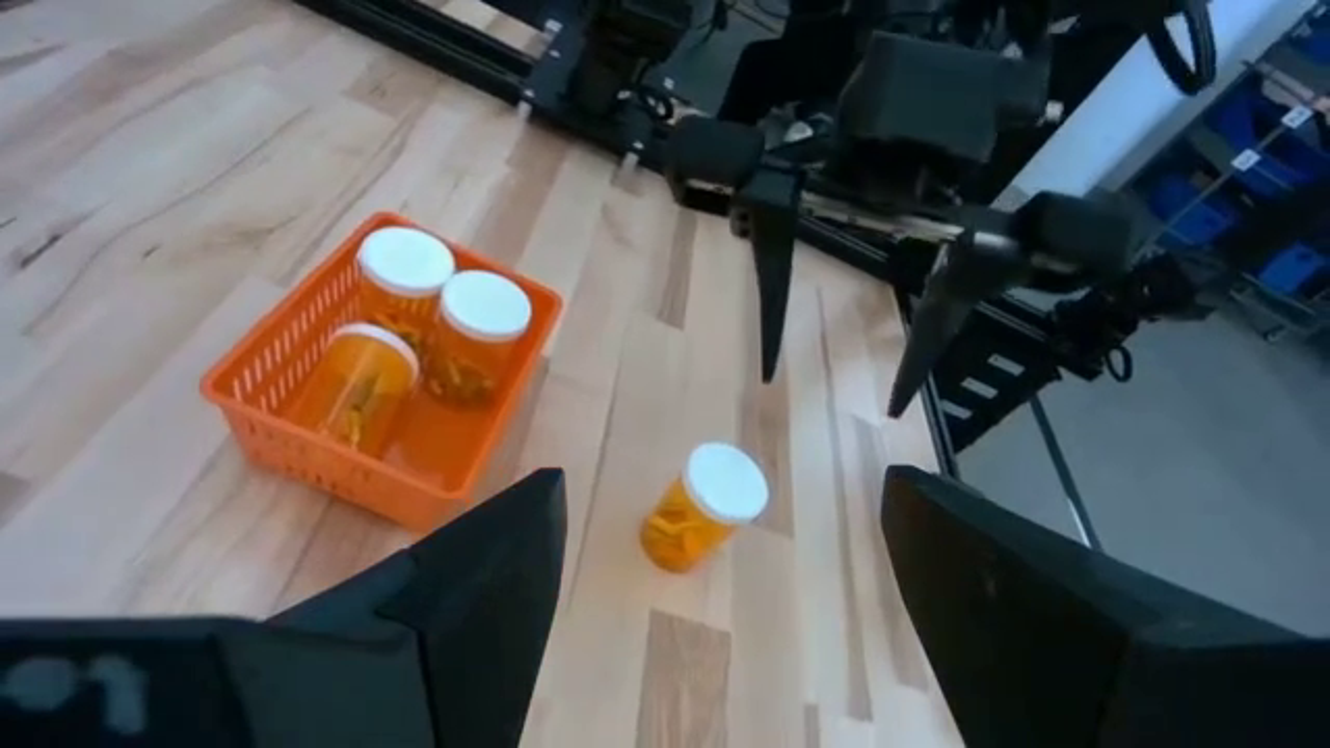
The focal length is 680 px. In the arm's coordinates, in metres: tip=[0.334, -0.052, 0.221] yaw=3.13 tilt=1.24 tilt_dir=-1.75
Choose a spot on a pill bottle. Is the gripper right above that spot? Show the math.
Pill bottle: pixel (713, 499)
Spot straight below the gripper: below the picture
Error right in the picture ≈ 0.085 m
Error up in the picture ≈ 0.137 m
Picture right, in the arm's axes = (cos(yaw), sin(yaw)) = (cos(3.13), sin(3.13)) = (-1.000, 0.012)
Picture up, in the arm's axes = (-sin(yaw), cos(yaw)) = (-0.012, -1.000)
Move = error right · picture right + error up · picture up = 0.085 · (-1.000, 0.012) + 0.137 · (-0.012, -1.000) = (-0.087, -0.136) m
Goal = tip + move = (0.334, -0.052) + (-0.087, -0.136) = (0.247, -0.188) m
Length of the move = √((-0.087)² + (-0.136)²) = 0.161 m
Lined up (within 0.02 m)? 0.161 ≥ 0.02, so no
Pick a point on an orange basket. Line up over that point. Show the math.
Orange basket: pixel (412, 487)
Spot straight below the gripper: below the picture
Error right in the picture ≈ -0.047 m
Error up in the picture ≈ 0.108 m
Picture right, in the arm's axes = (cos(yaw), sin(yaw)) = (cos(3.13), sin(3.13)) = (-1.000, 0.012)
Picture up, in the arm's axes = (-sin(yaw), cos(yaw)) = (-0.012, -1.000)
Move = error right · picture right + error up · picture up = -0.047 · (-1.000, 0.012) + 0.108 · (-0.012, -1.000) = (0.046, -0.109) m
Goal = tip + move = (0.334, -0.052) + (0.046, -0.109) = (0.380, -0.161) m
Length of the move = √(0.046² + (-0.109)²) = 0.118 m
Lined up before moving (within 0.02 m)? 0.118 ≥ 0.02, so no
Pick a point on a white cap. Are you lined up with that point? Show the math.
White cap: pixel (404, 258)
Spot straight below the gripper: below the picture
Error right in the picture ≈ -0.090 m
Error up in the picture ≈ 0.223 m
Picture right, in the arm's axes = (cos(yaw), sin(yaw)) = (cos(3.13), sin(3.13)) = (-1.000, 0.012)
Picture up, in the arm's axes = (-sin(yaw), cos(yaw)) = (-0.012, -1.000)
Move = error right · picture right + error up · picture up = -0.090 · (-1.000, 0.012) + 0.223 · (-0.012, -1.000) = (0.087, -0.224) m
Goal = tip + move = (0.334, -0.052) + (0.087, -0.224) = (0.421, -0.276) m
Length of the move = √(0.087² + (-0.224)²) = 0.240 m
Lined up (within 0.02 m)? 0.240 ≥ 0.02, so no
